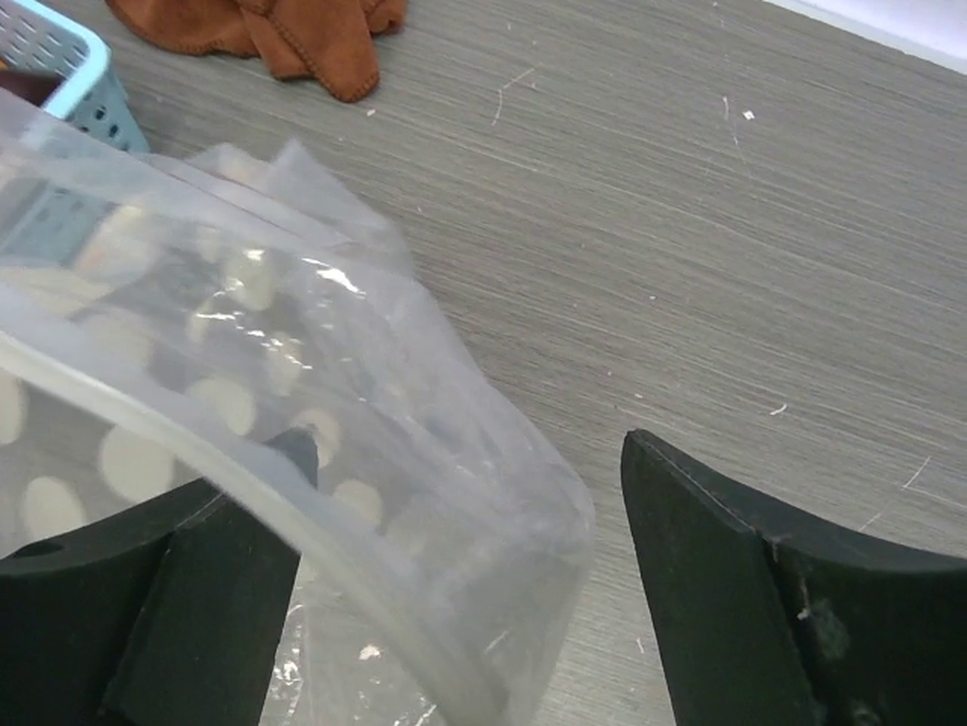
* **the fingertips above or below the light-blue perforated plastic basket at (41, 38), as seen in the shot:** below
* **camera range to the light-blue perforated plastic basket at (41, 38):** 30.1 centimetres
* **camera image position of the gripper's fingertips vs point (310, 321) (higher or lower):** lower
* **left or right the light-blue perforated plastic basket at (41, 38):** left
